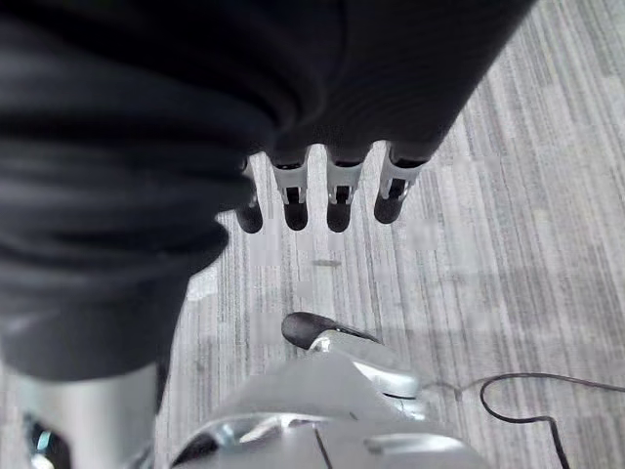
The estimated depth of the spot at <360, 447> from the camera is 20.5 cm.
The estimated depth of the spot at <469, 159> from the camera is 63.0 cm.
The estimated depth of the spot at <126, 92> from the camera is 4.5 cm.
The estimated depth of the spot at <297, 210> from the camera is 17.2 cm.
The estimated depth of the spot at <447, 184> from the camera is 62.3 cm.
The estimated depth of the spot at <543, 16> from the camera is 69.6 cm.
